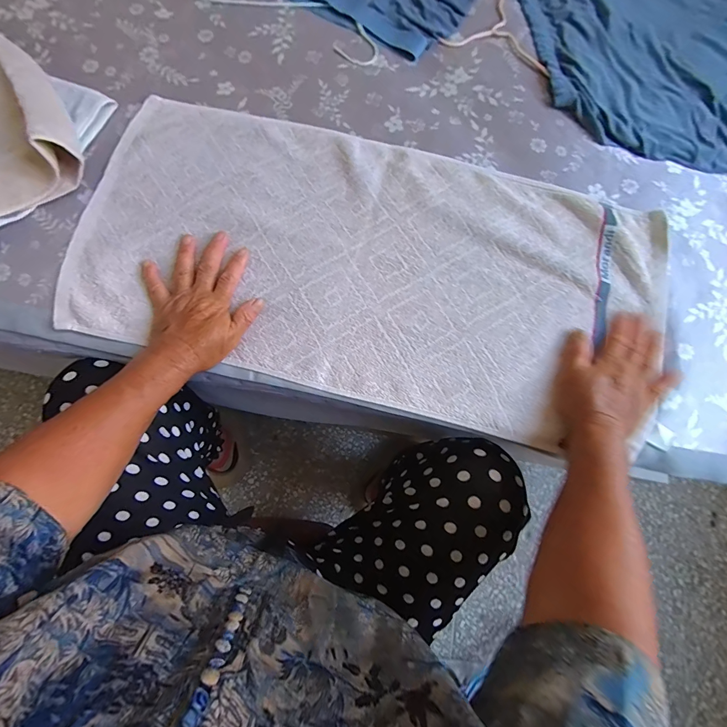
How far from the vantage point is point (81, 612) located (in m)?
0.225

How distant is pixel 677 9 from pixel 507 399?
2.047 ft

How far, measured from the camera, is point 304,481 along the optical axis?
2.752 feet

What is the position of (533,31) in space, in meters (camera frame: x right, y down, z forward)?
(0.244, -0.476, 0.517)

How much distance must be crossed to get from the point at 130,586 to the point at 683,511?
43.54 inches

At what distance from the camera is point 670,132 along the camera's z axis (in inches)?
18.44

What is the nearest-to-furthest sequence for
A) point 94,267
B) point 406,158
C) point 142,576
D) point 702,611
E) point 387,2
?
1. point 142,576
2. point 94,267
3. point 406,158
4. point 387,2
5. point 702,611

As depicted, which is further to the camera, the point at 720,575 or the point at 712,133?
the point at 720,575

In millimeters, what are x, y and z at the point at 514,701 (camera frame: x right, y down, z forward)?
(92, 206, 220)

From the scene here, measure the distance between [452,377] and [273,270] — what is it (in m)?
0.244

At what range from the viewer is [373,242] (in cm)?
43.8

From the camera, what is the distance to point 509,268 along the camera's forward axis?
0.431m

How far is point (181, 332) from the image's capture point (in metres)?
0.382

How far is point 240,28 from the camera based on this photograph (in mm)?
508

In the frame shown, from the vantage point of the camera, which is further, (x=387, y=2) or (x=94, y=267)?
(x=387, y=2)

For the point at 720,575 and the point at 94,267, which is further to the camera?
the point at 720,575

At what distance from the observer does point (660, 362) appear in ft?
1.368

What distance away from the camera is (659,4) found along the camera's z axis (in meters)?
0.517

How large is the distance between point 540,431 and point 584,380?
0.072 metres

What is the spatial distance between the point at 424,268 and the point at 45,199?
45.5cm

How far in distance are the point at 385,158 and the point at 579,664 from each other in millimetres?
524

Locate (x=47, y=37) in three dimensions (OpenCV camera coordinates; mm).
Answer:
(-440, -453, 501)

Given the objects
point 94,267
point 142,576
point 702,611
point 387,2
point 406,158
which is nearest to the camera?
point 142,576
